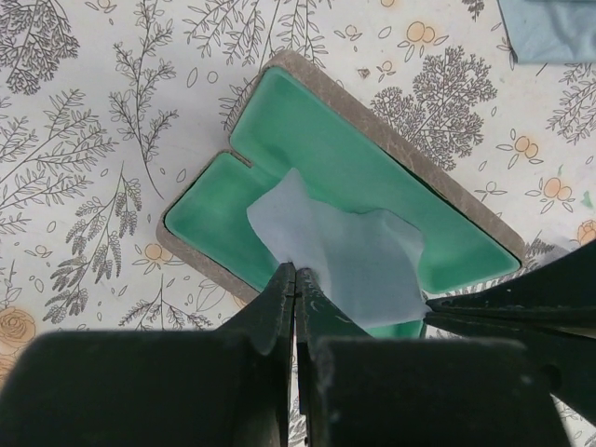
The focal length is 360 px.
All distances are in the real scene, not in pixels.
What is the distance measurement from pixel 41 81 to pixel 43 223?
8.1 cm

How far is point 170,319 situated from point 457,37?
0.806ft

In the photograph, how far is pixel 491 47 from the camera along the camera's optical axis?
0.691 feet

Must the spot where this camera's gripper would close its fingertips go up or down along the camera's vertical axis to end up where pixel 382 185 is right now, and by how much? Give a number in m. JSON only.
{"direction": "up", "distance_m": 0.041}

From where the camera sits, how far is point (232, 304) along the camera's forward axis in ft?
0.773

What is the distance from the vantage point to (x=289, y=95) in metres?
0.165

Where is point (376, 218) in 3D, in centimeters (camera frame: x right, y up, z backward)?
(4.3, 0.5, -20.3)

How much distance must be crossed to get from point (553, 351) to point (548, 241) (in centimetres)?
17.4

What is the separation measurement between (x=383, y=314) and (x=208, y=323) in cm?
12.3

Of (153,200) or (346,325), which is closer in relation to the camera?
(346,325)

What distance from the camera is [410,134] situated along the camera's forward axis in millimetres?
219

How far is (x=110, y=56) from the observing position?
0.198 m

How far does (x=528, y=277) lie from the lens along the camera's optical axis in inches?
4.53

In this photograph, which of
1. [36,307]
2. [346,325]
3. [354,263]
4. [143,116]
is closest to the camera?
[346,325]

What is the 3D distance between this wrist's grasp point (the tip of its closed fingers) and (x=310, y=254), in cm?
1.0

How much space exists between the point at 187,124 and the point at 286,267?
0.118 metres

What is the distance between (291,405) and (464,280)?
149 millimetres

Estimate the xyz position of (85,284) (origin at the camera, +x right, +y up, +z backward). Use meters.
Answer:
(-0.134, -0.036, -0.226)

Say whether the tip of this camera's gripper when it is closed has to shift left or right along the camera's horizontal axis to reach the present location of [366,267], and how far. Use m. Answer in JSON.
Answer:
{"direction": "right", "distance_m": 0.036}

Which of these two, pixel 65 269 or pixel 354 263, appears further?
pixel 65 269

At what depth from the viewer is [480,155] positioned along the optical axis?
225mm

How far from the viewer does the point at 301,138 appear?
18.7 centimetres

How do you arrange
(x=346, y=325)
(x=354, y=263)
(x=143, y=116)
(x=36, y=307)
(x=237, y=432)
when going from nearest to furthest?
(x=237, y=432) → (x=346, y=325) → (x=354, y=263) → (x=143, y=116) → (x=36, y=307)

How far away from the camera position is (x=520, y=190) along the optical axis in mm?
231

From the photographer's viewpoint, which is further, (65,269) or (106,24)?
(65,269)

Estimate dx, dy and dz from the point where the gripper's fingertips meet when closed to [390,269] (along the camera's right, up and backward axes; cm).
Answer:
(4.8, -0.2, -3.4)

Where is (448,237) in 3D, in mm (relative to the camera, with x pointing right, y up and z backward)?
(81, -6, -198)
